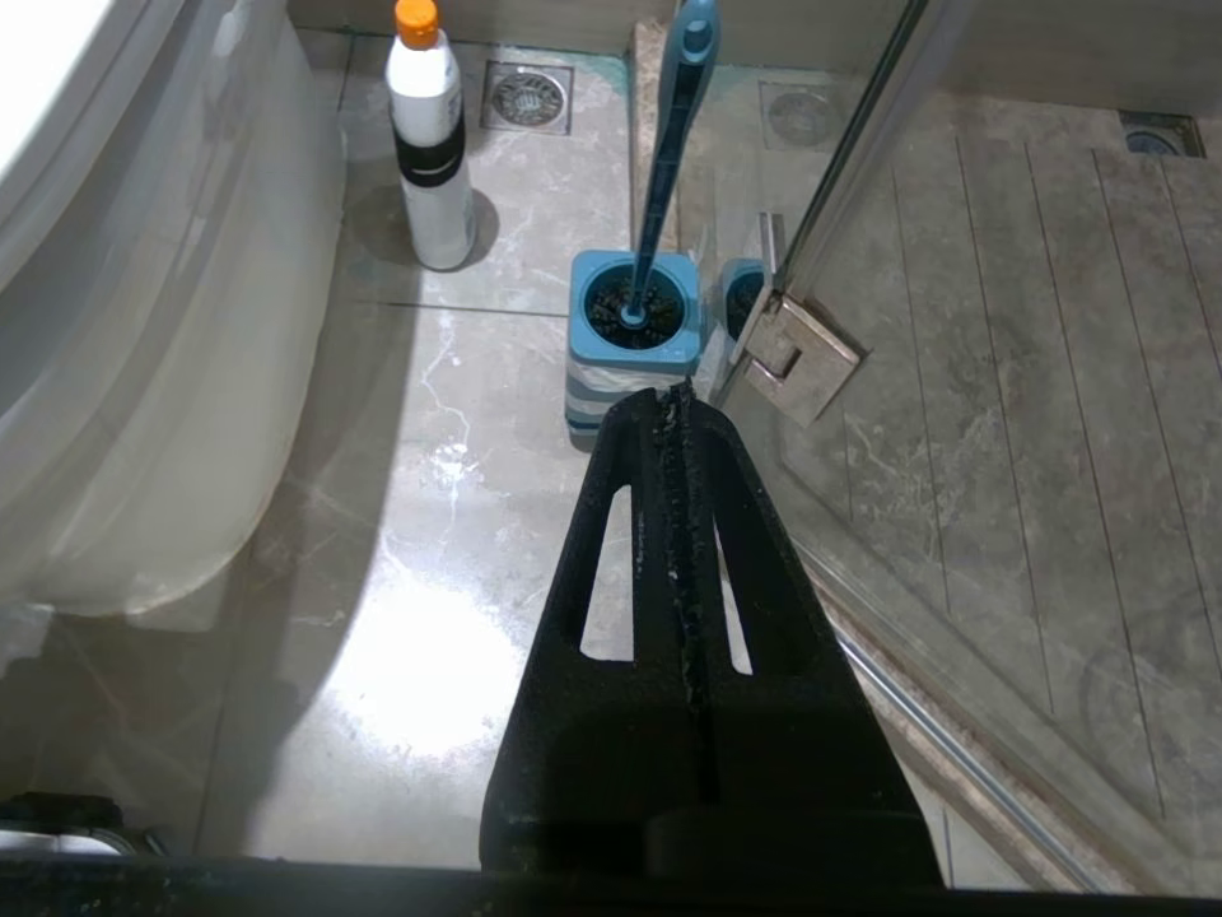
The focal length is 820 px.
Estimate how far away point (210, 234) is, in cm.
49.3
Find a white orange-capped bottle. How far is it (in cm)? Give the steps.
Location: (429, 134)
Endpoints: (395, 139), (464, 130)
Size in the image = √((464 - 395)² + (139 - 130)²) = 70 px
Actual size ≈ 5.8 cm
Distance from the camera = focal length · actual size / size in the image = 820 · 5.8 / 70 = 67.9 cm
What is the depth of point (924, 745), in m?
0.644
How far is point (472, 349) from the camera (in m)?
0.798
